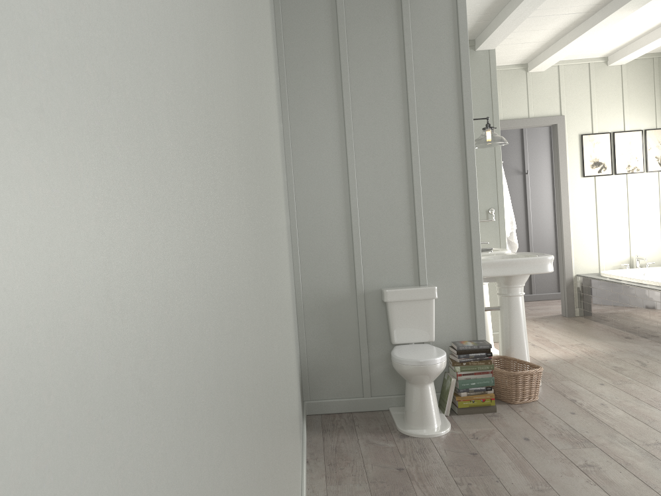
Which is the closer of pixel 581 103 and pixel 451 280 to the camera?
pixel 451 280

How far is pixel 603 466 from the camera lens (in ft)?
9.18

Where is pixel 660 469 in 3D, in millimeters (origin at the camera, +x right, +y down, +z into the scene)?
(1483, 998, 2744)

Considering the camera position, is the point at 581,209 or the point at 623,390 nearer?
the point at 623,390

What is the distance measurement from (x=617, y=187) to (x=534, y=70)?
61.2 inches

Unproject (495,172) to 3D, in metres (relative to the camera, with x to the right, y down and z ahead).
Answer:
(1.51, -0.70, 5.52)

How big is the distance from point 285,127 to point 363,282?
43.0 inches

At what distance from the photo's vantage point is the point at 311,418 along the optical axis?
3.69 metres

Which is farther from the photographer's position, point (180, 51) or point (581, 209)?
point (581, 209)

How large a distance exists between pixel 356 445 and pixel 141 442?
3021 mm

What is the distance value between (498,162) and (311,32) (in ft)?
8.33

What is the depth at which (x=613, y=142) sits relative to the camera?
6580mm

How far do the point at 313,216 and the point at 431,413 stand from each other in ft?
4.48

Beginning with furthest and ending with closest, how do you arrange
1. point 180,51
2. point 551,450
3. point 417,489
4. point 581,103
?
point 581,103
point 551,450
point 417,489
point 180,51

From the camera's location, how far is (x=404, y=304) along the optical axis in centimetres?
363

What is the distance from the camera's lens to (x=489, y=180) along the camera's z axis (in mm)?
5519

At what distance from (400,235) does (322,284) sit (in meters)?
0.58

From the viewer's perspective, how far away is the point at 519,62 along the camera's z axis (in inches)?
254

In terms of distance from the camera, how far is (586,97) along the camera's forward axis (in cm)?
656

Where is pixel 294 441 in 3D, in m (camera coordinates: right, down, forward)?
(-0.14, 0.74, 2.23)

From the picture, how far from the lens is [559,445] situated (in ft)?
10.1

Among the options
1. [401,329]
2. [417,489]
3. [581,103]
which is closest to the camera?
[417,489]

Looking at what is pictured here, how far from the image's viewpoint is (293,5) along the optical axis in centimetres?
365
